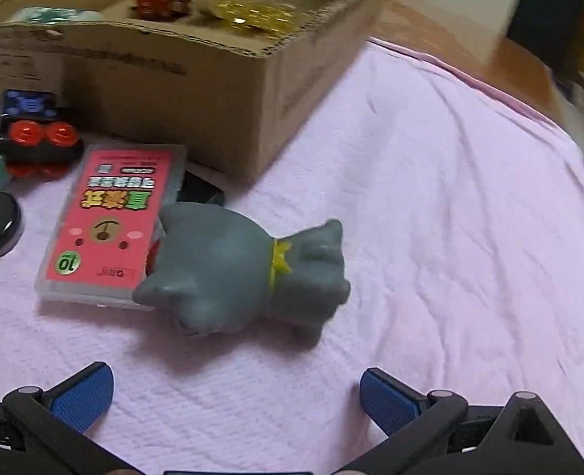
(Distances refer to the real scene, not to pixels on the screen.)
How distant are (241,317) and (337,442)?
63 millimetres

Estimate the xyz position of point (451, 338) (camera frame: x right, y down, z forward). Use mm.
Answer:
(76, 45, 165)

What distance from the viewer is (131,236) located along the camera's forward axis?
15.3cm

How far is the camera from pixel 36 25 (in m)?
0.155

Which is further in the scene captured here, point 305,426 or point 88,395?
point 305,426

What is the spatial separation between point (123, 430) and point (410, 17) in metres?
0.506

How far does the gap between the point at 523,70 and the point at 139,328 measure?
517mm

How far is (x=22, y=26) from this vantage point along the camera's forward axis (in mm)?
157

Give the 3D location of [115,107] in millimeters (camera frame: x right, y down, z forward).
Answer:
(-94, -74, 187)

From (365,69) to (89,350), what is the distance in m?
0.284

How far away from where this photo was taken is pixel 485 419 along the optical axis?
0.260ft

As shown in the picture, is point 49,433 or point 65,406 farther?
point 65,406

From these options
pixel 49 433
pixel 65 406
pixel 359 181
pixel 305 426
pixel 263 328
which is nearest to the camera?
pixel 49 433

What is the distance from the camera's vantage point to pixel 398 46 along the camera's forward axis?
1.088 feet

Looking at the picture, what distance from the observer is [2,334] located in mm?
135

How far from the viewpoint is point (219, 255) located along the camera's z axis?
5.21 inches

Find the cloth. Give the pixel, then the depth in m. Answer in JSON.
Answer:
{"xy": [457, 234], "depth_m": 0.202}

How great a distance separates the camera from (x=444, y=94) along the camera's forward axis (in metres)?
0.291
